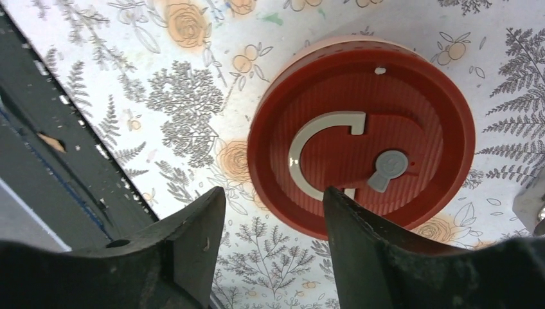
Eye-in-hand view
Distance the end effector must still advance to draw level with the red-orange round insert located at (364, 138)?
0.015 m
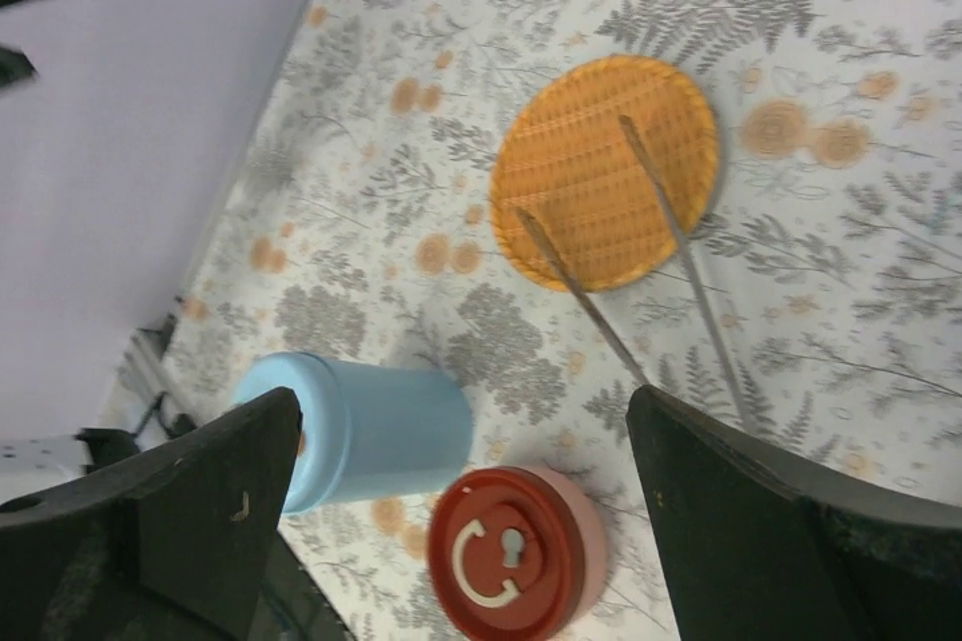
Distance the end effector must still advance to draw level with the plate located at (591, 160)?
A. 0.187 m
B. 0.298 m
B.
